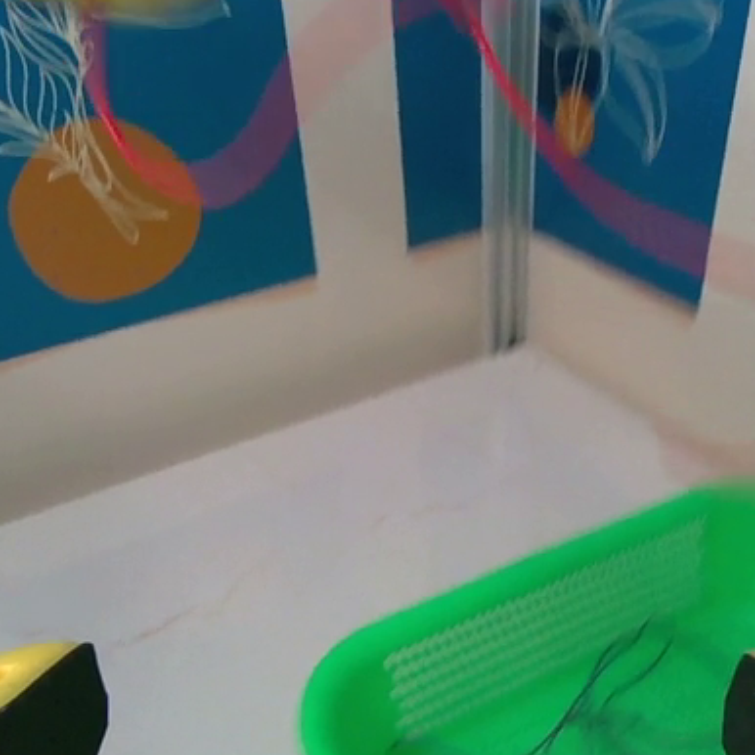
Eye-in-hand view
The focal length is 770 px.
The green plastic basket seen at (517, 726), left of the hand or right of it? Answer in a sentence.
For alignment with the green plastic basket seen at (517, 726), the direction of travel is right.

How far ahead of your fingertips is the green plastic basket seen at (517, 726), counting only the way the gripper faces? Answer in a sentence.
The approach-axis offset between the TCP and the green plastic basket seen at (517, 726) is 27.6 centimetres.

